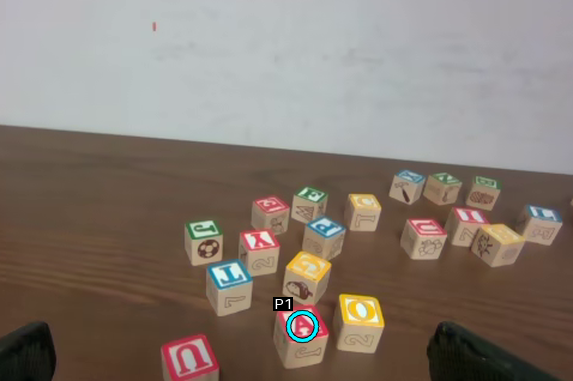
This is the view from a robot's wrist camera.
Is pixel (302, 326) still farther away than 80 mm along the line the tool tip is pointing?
Yes
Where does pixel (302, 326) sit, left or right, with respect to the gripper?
Right
